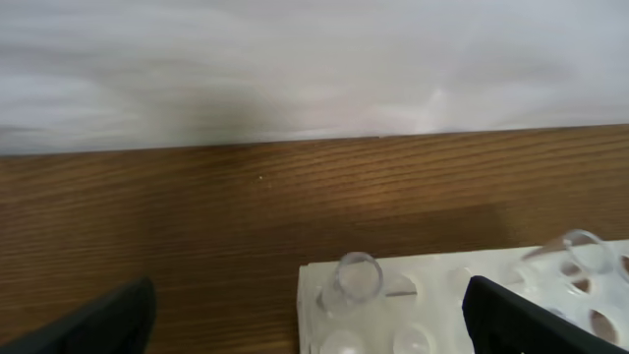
**Question:** What's the z-distance of point 548,17 from the camera? No need to be exact.
**Answer:** 22 centimeters.

**Question:** How far is point 344,171 beyond point 386,40 as seen from the camera? No need to be exact.
**Answer:** 7 centimeters.

**Question:** How far is point 170,181 from me, looking through this camera? No need to be exact.
**Answer:** 27 centimeters.

**Question:** So how far away from us is point 468,45 in this picture? No need to be exact.
**Answer:** 23 centimeters.

